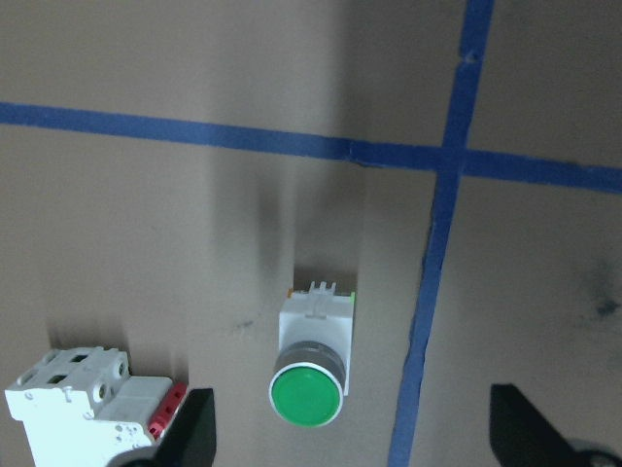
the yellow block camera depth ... not in this picture
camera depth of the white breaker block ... 0.206 m
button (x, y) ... (311, 365)
